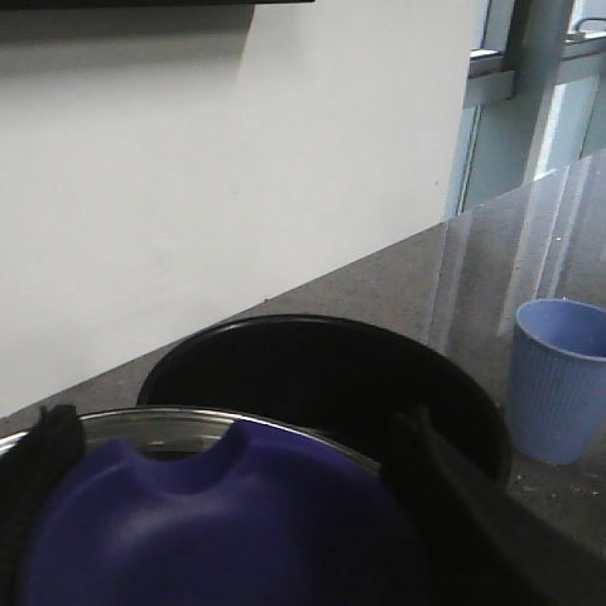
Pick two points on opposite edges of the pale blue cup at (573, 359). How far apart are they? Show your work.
Real span ≈ 12.0 cm
Edge pixels: (559, 464), (582, 303)
Apparent span = sqrt((582 - 559)^2 + (464 - 303)^2) = 163 px
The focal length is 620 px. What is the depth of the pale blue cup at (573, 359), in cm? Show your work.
Depth = focal length * real span / apparent span = 620 * 12.0 / 163 = 45.6 cm
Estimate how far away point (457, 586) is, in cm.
8.2
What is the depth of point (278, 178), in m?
0.607
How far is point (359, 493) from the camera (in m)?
0.099
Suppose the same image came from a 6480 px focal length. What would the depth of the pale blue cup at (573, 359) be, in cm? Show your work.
Depth = focal length * real span / apparent span = 6480 * 12.0 / 163 = 477.1 cm
